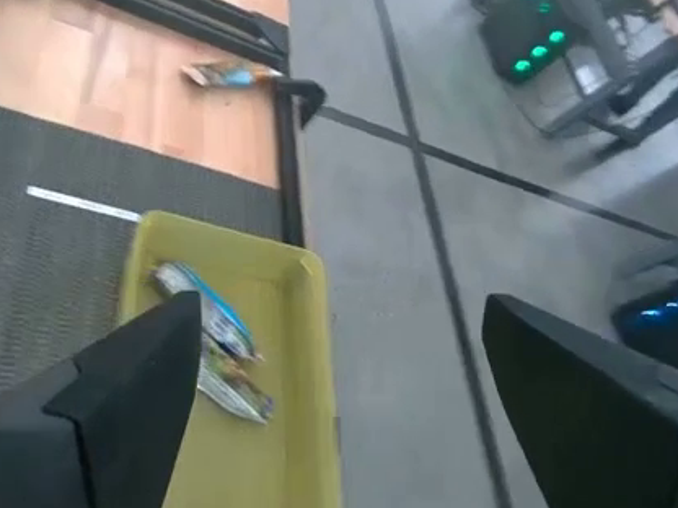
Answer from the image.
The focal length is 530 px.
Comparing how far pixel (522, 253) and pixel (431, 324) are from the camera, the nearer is pixel (431, 324).
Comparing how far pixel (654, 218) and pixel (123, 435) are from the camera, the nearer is pixel (123, 435).
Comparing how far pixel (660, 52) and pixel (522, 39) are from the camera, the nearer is pixel (660, 52).
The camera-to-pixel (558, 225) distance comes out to 2.87 m.
